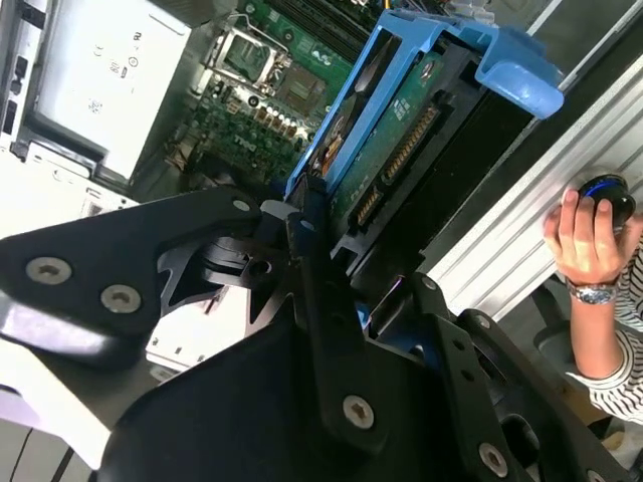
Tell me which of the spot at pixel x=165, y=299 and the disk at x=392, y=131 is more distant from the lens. The disk at x=392, y=131.
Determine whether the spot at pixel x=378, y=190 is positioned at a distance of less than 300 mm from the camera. Yes.
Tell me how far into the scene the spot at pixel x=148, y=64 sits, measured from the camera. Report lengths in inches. 10.8 in.
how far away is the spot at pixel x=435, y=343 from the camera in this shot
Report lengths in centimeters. 9.2 cm.
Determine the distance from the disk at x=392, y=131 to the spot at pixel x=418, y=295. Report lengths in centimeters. 5.2 cm.
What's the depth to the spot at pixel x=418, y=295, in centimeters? 11.8 cm.
